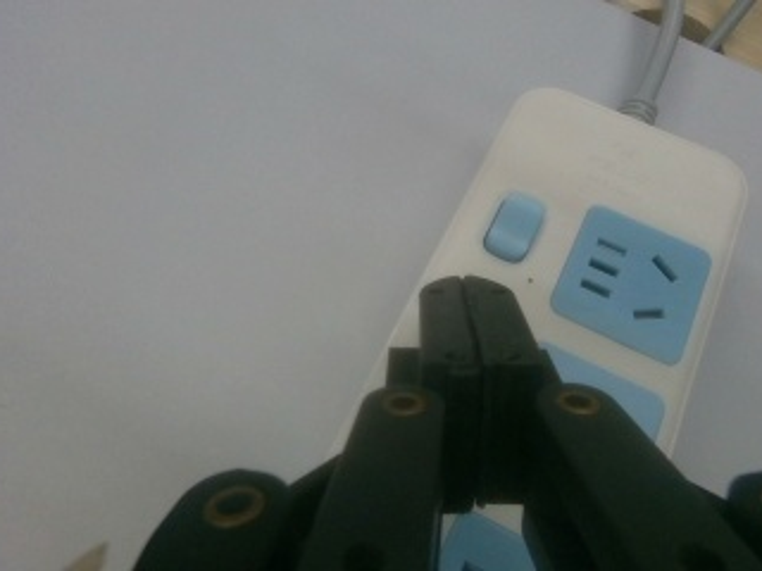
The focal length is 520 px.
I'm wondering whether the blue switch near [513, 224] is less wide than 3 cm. Yes.
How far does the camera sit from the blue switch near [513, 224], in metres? 0.139 m from the camera.
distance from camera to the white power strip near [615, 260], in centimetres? 13.7 cm or so.
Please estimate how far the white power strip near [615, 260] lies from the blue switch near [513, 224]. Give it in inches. Roughly 1.1 in in a straight line.
